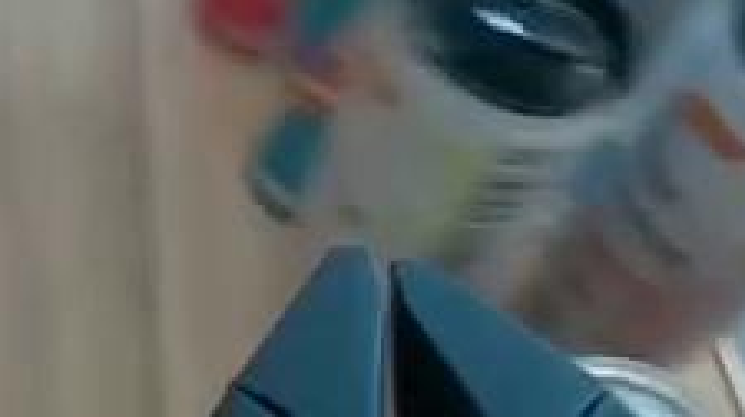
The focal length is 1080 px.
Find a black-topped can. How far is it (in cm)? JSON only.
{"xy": [488, 47], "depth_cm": 22.3}
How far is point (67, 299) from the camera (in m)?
0.39
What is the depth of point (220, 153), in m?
0.39
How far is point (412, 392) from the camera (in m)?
0.09
